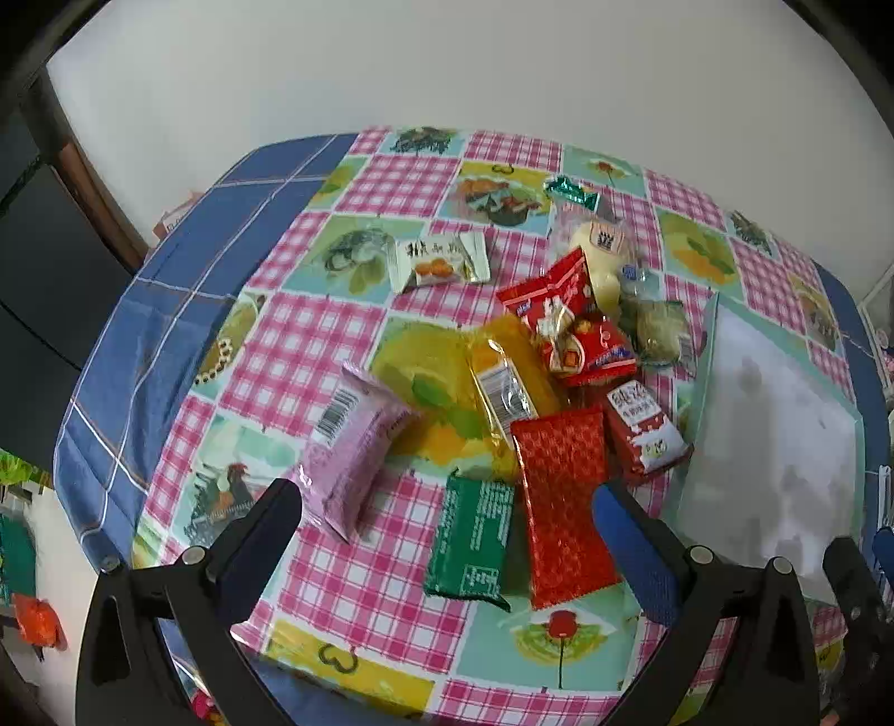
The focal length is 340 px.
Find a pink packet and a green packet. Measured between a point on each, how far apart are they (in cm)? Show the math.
Pink packet: at (355, 442), depth ≈ 20.1 cm
Green packet: at (472, 545), depth ≈ 17.9 cm
Offset in the image plane ≈ 9.0 cm
Depth offset = 20.1 - 17.9 = 2.2 cm
Distance = √(offset in the image plane² + depth offset²) = √(9.0² + 2.2²) = 9.3 cm
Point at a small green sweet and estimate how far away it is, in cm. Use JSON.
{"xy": [570, 193], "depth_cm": 27.4}
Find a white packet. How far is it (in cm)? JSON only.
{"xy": [439, 263], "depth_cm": 27.9}
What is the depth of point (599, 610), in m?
0.17
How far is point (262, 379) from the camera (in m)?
0.26
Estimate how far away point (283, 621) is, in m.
0.17
